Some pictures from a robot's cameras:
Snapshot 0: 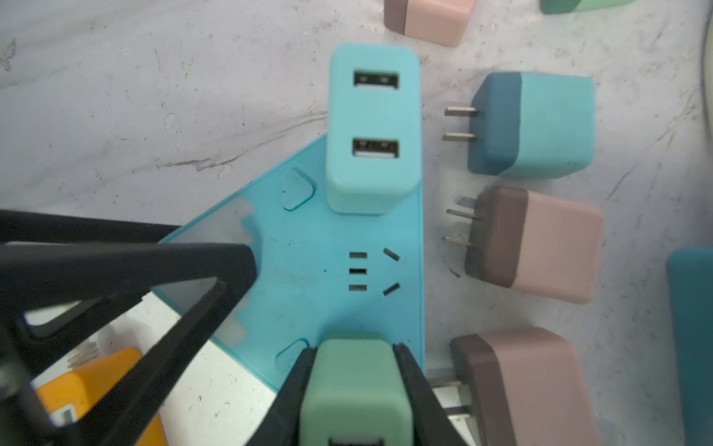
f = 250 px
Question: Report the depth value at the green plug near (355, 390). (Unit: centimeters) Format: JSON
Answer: {"value_cm": 6.1}

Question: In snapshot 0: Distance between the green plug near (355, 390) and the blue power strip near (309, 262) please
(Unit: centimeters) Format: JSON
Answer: {"value_cm": 5.2}

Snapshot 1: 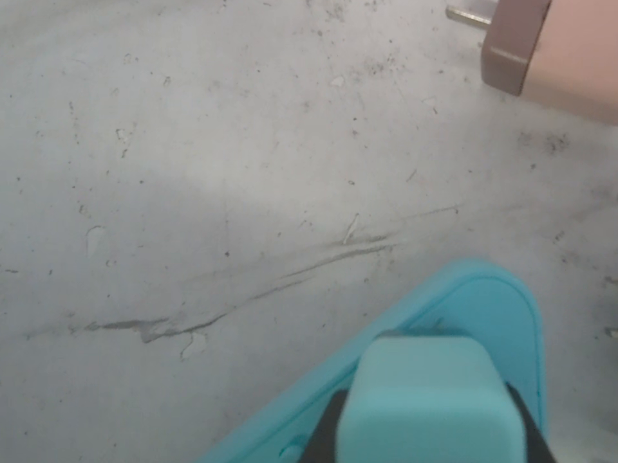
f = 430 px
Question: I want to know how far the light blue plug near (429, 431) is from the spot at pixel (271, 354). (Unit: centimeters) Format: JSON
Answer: {"value_cm": 10.4}

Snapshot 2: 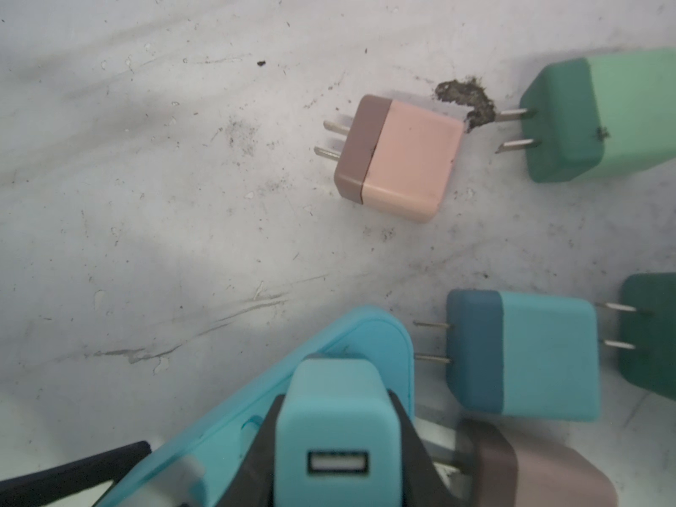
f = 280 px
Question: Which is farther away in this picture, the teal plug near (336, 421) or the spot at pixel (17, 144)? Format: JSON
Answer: {"value": "spot at pixel (17, 144)"}

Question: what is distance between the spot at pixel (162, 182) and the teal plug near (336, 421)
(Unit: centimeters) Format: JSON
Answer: {"value_cm": 16.5}

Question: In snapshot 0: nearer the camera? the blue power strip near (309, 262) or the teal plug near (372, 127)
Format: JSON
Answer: {"value": "teal plug"}

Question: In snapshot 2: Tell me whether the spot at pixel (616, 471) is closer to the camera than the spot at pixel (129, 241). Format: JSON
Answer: {"value": true}

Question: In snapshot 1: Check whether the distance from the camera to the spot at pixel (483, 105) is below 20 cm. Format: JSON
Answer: {"value": true}

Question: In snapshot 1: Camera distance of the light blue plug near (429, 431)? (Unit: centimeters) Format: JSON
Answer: {"value_cm": 5.9}

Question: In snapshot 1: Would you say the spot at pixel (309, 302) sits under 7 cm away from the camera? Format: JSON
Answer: {"value": false}

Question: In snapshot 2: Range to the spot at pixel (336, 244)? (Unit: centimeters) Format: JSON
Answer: {"value_cm": 14.6}

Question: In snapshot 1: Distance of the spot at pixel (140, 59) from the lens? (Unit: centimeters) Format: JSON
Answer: {"value_cm": 18.5}

